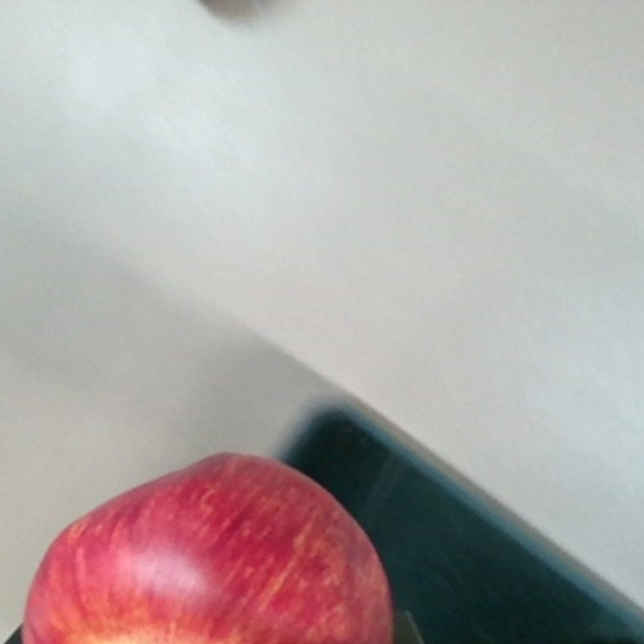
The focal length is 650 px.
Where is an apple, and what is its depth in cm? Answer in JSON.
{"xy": [208, 619], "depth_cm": 11.1}
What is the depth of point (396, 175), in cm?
33.9
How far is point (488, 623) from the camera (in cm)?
36.4
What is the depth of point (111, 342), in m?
0.385
